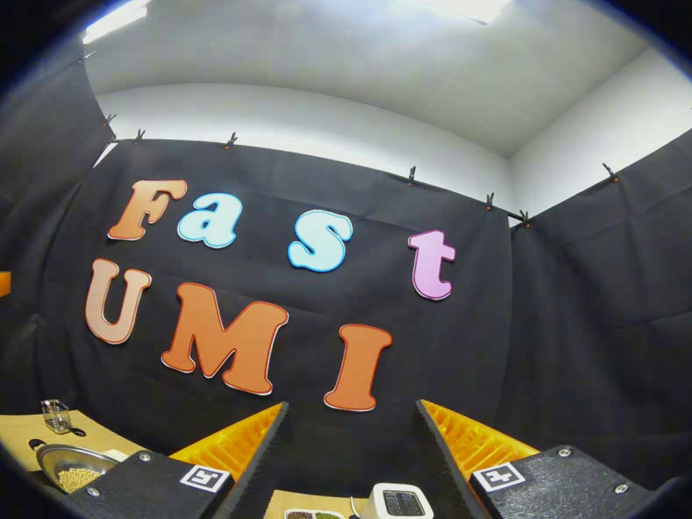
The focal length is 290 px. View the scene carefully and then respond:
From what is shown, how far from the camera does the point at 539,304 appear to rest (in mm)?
783

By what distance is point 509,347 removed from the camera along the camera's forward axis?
842 mm

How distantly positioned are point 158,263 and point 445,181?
200.8 cm

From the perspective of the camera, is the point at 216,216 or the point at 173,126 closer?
the point at 216,216

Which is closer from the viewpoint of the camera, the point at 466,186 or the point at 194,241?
the point at 194,241

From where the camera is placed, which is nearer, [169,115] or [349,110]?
[169,115]

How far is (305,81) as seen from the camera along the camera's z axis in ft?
7.094

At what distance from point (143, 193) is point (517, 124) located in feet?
8.330

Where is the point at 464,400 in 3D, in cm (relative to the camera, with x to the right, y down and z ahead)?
(39.1, 51.7, 75.3)

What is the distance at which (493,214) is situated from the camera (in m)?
1.058

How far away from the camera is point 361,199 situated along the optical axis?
1.004 metres

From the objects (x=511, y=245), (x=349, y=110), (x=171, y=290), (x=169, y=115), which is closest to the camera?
(x=171, y=290)

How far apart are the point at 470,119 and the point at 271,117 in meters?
1.656

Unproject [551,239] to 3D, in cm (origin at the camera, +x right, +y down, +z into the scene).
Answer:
(74.6, -10.0, 82.5)

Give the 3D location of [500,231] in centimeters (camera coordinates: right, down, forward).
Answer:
(62.8, -14.0, 102.0)

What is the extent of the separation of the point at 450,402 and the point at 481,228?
752 millimetres

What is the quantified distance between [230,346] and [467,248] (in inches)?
35.42

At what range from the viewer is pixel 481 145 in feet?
7.207

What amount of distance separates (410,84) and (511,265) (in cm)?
190.6

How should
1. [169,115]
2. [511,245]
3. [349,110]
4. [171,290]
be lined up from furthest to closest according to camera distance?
[349,110], [169,115], [511,245], [171,290]

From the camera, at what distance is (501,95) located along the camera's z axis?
1.561 meters

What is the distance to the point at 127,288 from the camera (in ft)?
2.181

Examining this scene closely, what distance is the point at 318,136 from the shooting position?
2007mm
